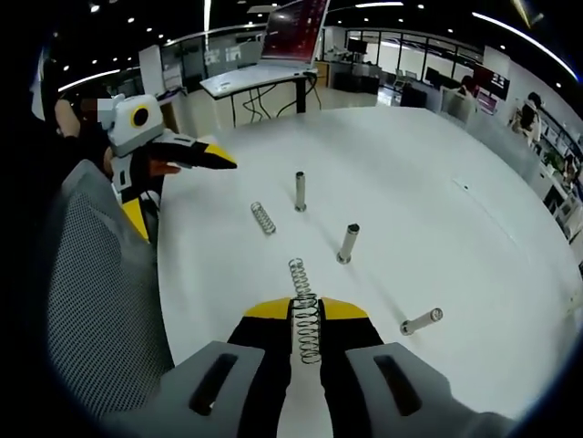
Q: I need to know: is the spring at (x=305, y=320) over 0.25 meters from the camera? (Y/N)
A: N
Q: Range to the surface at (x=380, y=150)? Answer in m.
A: Roughly 0.399 meters.
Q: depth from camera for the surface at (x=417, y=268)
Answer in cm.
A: 20.2 centimeters from the camera.
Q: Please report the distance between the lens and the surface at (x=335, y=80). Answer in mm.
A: The surface at (x=335, y=80) sits about 3637 millimeters away.
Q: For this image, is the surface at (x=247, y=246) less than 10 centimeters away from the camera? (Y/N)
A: N
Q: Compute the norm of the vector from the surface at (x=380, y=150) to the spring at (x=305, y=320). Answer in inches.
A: 16.0 inches or so.
